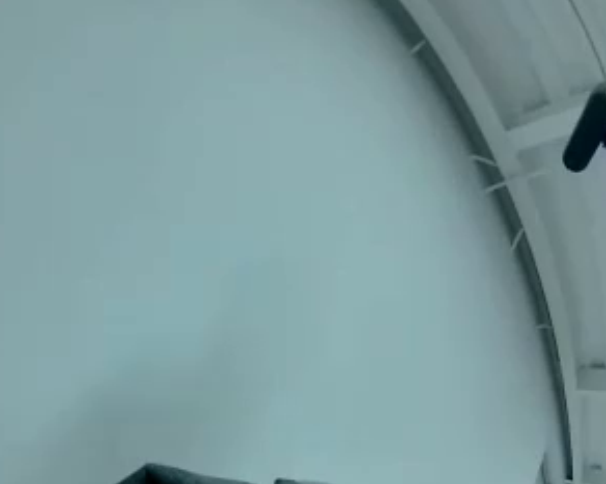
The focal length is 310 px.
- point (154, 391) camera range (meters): 0.467
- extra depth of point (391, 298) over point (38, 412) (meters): 0.579
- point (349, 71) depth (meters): 1.077
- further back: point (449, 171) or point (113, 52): point (449, 171)
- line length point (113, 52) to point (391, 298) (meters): 0.934
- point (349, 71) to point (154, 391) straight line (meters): 1.127
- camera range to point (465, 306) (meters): 1.207
